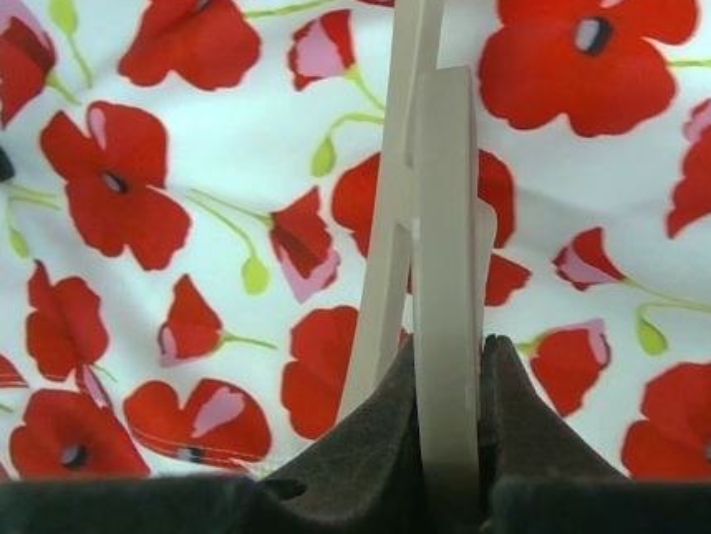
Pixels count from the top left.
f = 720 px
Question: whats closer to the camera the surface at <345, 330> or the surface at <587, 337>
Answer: surface at <587, 337>

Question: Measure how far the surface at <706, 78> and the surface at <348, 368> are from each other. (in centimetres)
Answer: 14.6

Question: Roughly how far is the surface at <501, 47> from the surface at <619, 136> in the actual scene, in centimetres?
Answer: 4.3

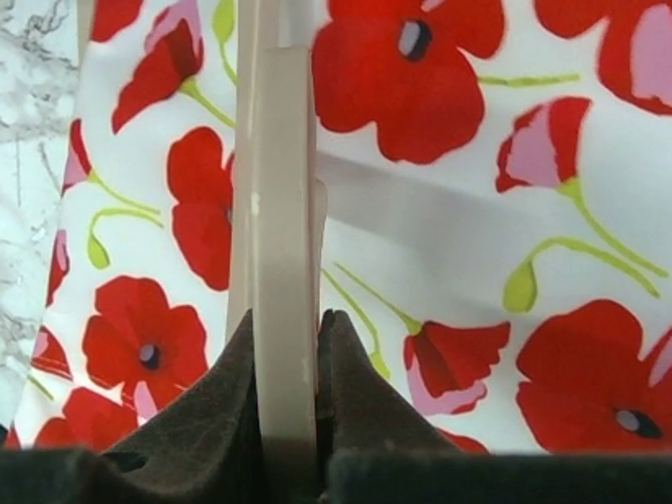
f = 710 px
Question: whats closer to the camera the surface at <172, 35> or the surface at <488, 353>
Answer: surface at <488, 353>

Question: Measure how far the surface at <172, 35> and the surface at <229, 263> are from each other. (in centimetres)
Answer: 7.6

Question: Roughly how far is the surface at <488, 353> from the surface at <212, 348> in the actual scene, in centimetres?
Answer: 10.1

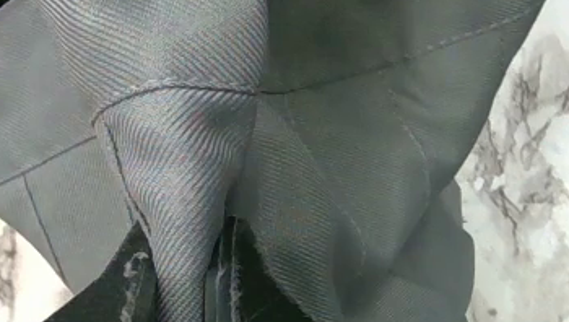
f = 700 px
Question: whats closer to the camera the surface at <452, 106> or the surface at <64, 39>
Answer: surface at <64, 39>

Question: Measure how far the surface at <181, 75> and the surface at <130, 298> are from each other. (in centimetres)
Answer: 3.6

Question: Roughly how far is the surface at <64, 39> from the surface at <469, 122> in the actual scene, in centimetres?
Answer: 12.1

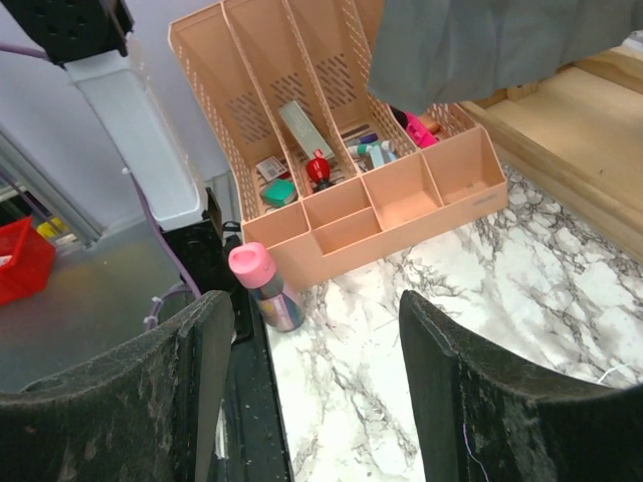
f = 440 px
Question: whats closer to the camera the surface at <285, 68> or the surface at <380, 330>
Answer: surface at <380, 330>

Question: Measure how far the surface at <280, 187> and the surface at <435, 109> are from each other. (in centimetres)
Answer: 27.2

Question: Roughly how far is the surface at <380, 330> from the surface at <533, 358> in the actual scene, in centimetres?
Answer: 15.9

